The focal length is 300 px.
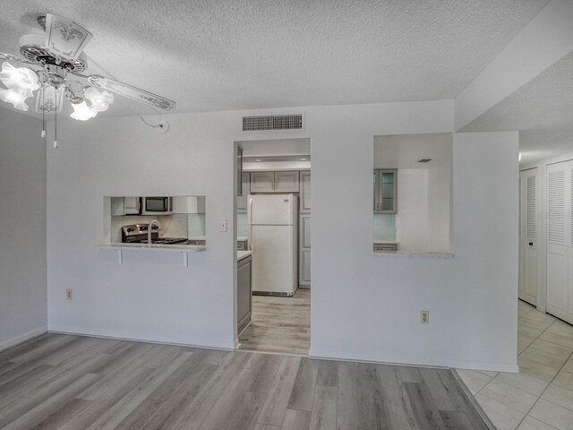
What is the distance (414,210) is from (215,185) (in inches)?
132

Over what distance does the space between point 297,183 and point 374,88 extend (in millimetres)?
2891

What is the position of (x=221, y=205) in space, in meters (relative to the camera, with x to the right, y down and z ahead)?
(-0.64, -0.09, 2.98)

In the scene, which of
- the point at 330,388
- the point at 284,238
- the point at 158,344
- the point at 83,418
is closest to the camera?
the point at 83,418

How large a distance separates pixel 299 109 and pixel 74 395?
9.54 ft

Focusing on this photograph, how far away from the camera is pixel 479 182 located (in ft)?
8.54

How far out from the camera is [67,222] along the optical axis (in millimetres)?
3316

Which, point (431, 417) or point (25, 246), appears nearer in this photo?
point (431, 417)

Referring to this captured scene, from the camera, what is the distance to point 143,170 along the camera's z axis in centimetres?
314

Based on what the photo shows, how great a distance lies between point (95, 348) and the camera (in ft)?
9.71

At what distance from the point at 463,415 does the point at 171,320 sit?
2.60 metres

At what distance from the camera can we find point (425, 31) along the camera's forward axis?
162 cm

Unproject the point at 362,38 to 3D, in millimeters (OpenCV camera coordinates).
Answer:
(425, -987, 1703)

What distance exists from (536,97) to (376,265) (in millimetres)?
1637

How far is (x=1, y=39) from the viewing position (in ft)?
5.70

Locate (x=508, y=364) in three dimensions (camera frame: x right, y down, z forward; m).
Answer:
(1.89, 1.27, 2.58)

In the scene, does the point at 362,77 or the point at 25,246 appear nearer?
the point at 362,77

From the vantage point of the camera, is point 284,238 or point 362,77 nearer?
point 362,77

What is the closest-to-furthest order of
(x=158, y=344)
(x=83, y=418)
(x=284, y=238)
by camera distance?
(x=83, y=418) < (x=158, y=344) < (x=284, y=238)

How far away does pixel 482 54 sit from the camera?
1.83 metres

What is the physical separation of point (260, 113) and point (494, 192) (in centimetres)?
219

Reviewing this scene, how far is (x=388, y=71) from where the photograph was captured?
2.10 meters

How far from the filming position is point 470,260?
262 cm
